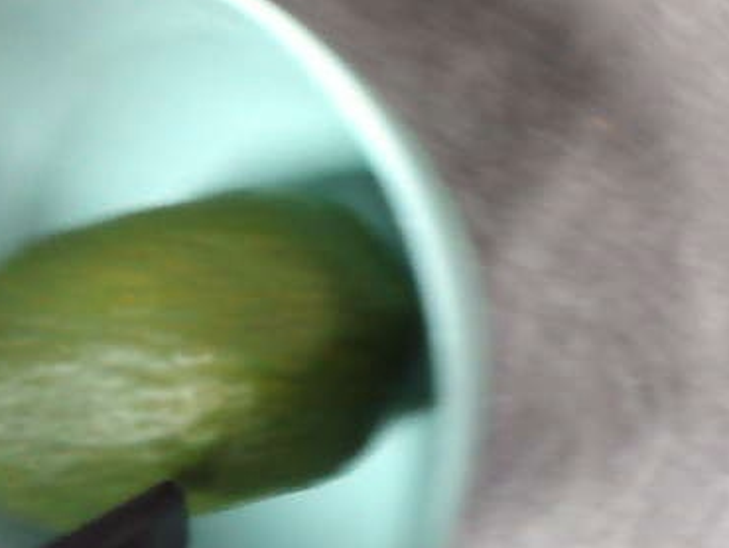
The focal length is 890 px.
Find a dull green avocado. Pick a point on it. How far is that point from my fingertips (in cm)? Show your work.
Where the fingertips would meet: pixel (503, 508), depth ≈ 12.3 cm
Dull green avocado: pixel (215, 345), depth ≈ 11.8 cm
Forward = object depth − fingertip depth = 11.8 − 12.3 = -0.5 cm
Right of the fingertips ≈ -3.8 cm
Down from the fingertips ≈ -2.3 cm
Straight-line distance = √(forward² + right² + down²) = √((-0.5)² + (-3.8)² + (-2.3)²) = 4.5 cm
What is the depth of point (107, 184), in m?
0.16
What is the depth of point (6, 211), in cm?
15.1
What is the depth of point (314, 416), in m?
0.13
